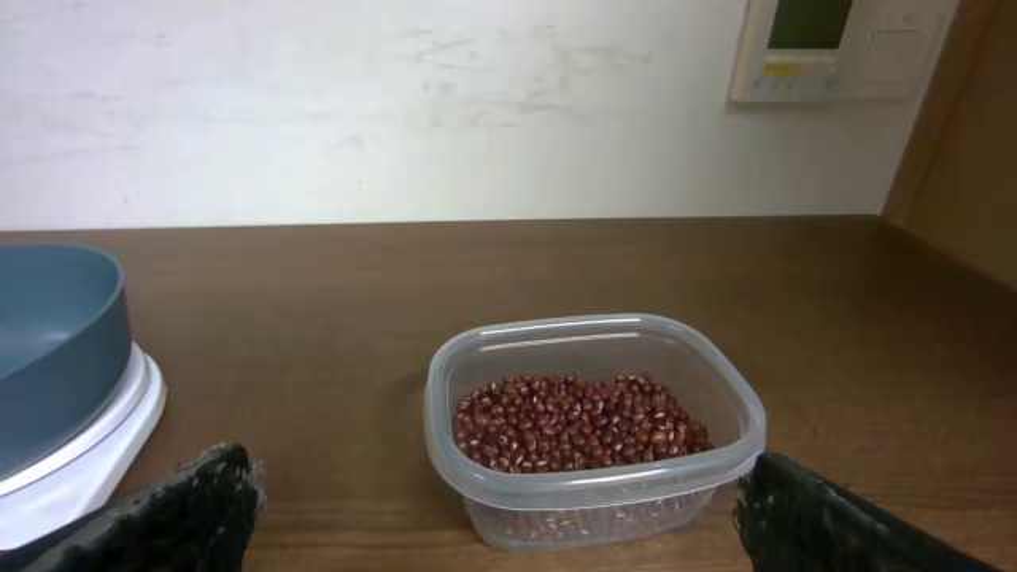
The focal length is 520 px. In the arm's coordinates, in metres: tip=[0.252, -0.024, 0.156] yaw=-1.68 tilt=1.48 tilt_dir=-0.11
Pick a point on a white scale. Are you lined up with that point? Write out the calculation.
White scale: at (80, 453)
Spot straight below the gripper: below the image
Offset right in the image ~ -0.225 m
Offset up in the image ~ 0.123 m
Image right, in the arm's axes = (cos(yaw), sin(yaw)) = (cos(-1.68), sin(-1.68)) = (-0.109, -0.994)
Image up, in the arm's axes = (-sin(yaw), cos(yaw)) = (0.994, -0.109)
Move = offset right * image right + offset up * image up = -0.225 * (-0.109, -0.994) + 0.123 * (0.994, -0.109) = (0.147, 0.210) m
New position = tip + move = (0.252, -0.024) + (0.147, 0.210) = (0.399, 0.186) m
Length of the move = sqrt(0.147**2 + 0.210**2) = 0.256 m
Lined up (within 0.02 m)? 0.256 >= 0.02, so no
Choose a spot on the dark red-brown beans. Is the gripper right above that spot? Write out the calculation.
Dark red-brown beans: at (580, 421)
Spot straight below the gripper: below the image
Offset right in the image ~ 0.042 m
Offset up in the image ~ 0.142 m
Image right, in the arm's axes = (cos(yaw), sin(yaw)) = (cos(-1.68), sin(-1.68)) = (-0.109, -0.994)
Image up, in the arm's axes = (-sin(yaw), cos(yaw)) = (0.994, -0.109)
Move = offset right * image right + offset up * image up = 0.042 * (-0.109, -0.994) + 0.142 * (0.994, -0.109) = (0.137, -0.057) m
New position = tip + move = (0.252, -0.024) + (0.137, -0.057) = (0.389, -0.081) m
Length of the move = sqrt(0.137**2 + (-0.057)**2) = 0.148 m
Lined up (within 0.02 m)? 0.148 >= 0.02, so no
